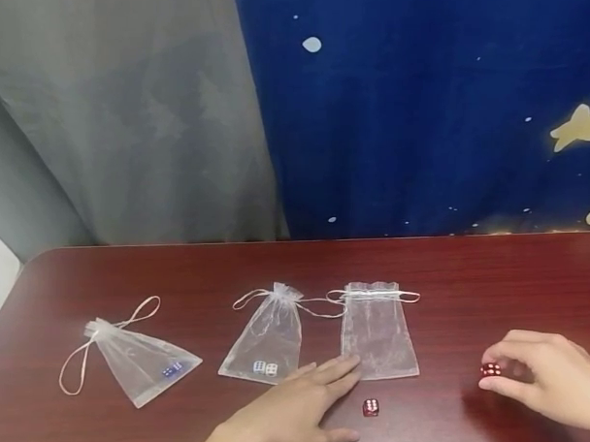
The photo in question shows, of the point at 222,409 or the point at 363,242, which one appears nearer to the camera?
the point at 222,409

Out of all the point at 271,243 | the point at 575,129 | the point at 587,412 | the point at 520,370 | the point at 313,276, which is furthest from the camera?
the point at 271,243

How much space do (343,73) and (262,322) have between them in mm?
326

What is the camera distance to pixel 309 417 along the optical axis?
437 millimetres

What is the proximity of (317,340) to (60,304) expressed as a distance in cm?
35.7

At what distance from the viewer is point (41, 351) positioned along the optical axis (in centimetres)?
58.7

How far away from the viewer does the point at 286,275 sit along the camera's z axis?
660mm

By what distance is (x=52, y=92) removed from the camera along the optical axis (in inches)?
22.10

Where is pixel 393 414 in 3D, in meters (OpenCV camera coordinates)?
(0.111, 0.244, 0.494)

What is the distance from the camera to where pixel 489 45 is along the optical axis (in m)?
0.47

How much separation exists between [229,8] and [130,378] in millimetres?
457

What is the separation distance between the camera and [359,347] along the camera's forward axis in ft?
1.82

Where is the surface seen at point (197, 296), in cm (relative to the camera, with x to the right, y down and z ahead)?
(-13.5, 11.6, 64.2)

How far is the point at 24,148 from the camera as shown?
2.213ft

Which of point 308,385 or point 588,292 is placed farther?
point 588,292

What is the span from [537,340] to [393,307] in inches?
8.17

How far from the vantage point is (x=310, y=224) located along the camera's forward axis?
68.5 cm

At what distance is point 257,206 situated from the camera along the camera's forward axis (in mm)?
659

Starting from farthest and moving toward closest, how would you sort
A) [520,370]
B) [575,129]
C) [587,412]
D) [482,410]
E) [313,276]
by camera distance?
[313,276] > [575,129] > [482,410] > [520,370] > [587,412]

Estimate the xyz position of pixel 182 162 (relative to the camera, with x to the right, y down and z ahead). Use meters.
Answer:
(-0.141, -0.081, 0.605)

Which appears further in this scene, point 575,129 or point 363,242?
point 363,242

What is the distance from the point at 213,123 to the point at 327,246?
265 millimetres

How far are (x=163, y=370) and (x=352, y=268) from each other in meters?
0.29
